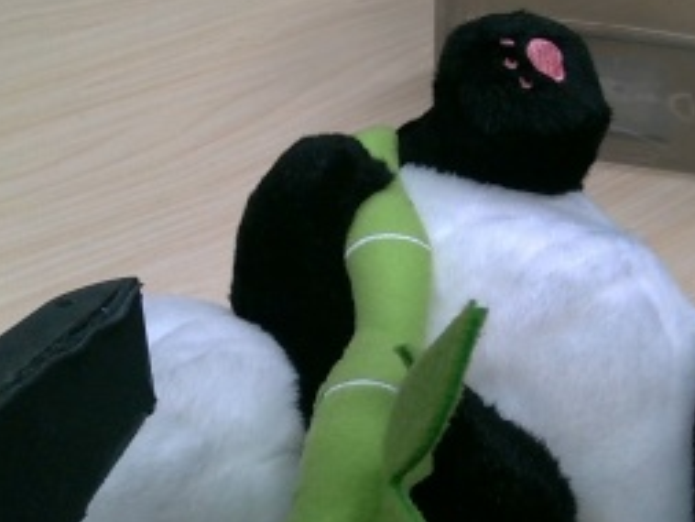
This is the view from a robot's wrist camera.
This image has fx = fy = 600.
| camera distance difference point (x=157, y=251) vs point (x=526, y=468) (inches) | 6.7 |
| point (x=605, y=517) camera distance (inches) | 4.4 |
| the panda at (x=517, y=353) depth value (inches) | 4.8 |
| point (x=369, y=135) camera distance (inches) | 6.4 |
